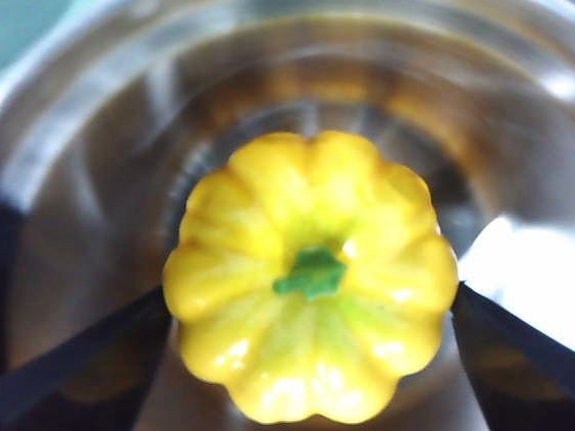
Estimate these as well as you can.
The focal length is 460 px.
From the image, the width of the pumpkin is estimated at 6.5 centimeters.
